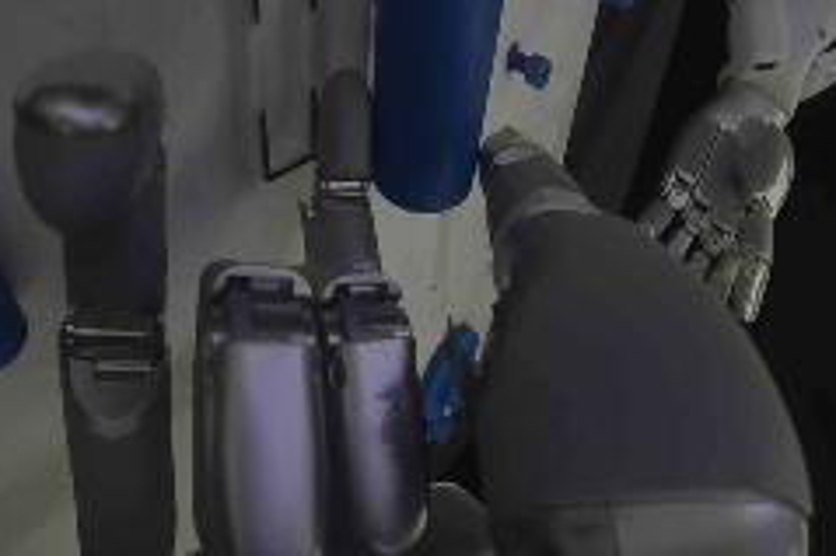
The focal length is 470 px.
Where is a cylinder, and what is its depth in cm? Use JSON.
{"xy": [428, 57], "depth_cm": 11.3}
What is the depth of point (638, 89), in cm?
50.4
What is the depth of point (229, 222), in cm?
13.7
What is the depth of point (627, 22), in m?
0.38
